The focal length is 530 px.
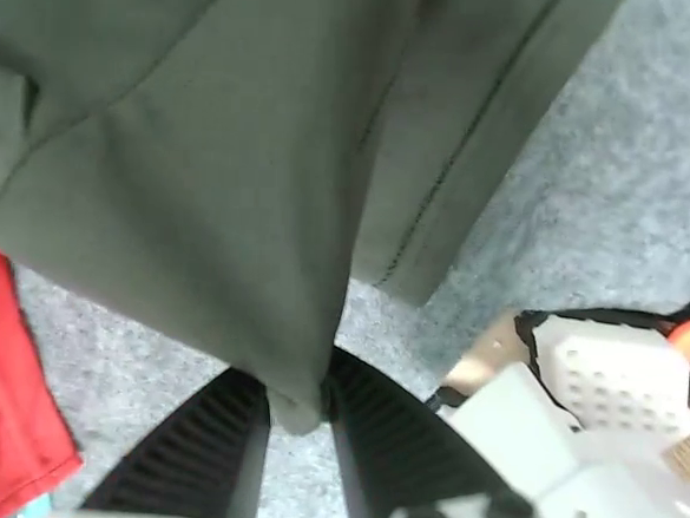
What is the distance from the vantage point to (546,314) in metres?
0.20

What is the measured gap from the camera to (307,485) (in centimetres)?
23.1

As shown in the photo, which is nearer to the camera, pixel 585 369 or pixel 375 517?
pixel 375 517

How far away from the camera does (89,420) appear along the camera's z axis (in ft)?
0.66

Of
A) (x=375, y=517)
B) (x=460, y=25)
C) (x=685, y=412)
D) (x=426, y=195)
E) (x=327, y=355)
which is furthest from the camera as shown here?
(x=685, y=412)

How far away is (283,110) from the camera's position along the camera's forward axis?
14.0 centimetres

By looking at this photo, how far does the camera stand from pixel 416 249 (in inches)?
7.28

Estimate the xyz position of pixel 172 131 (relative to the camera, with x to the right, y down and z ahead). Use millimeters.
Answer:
(-46, -34, 142)

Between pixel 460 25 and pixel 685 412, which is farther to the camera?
pixel 685 412

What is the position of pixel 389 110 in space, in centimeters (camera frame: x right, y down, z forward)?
(1.3, -4.4, 15.9)

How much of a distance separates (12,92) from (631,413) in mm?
238

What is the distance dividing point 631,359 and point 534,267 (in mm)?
51

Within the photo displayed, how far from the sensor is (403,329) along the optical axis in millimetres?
199

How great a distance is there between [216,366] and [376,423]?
10.9cm

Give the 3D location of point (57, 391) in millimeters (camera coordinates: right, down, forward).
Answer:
(-105, 48, 192)

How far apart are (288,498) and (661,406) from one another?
0.16 m

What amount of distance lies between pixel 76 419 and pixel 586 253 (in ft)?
0.66

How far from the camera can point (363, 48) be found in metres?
0.14

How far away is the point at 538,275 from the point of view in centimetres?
19.8

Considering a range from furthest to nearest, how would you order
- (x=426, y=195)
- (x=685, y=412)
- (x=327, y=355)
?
(x=685, y=412)
(x=426, y=195)
(x=327, y=355)

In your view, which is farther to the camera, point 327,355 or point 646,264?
point 646,264

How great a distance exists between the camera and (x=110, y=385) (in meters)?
0.19
